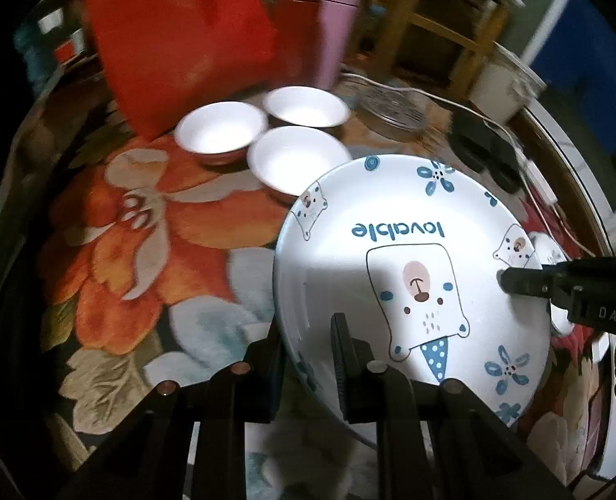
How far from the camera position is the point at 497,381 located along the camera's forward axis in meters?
0.110

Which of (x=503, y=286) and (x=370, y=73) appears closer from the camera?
(x=503, y=286)

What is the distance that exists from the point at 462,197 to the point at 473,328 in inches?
3.70

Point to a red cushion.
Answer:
(179, 55)

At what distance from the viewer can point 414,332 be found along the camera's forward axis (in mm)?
131

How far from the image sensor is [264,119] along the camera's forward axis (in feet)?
0.914

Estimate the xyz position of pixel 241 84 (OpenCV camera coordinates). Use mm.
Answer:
(-110, -271, 334)

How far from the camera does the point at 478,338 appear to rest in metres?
0.129

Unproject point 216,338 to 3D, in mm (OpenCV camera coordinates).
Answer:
(-85, 81, 211)

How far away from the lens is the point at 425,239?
0.158 metres

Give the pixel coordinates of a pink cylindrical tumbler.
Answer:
(335, 30)

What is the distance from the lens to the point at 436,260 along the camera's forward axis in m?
0.153

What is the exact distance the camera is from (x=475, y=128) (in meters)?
0.393

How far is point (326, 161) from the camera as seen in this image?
0.284 metres

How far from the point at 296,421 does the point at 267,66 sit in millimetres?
483

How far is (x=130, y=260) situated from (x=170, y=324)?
0.089 meters

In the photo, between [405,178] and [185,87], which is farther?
[185,87]

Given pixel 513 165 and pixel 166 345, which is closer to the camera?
pixel 166 345

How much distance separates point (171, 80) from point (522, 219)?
66.0 cm

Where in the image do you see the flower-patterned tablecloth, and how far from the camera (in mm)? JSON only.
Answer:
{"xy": [123, 246], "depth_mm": 231}
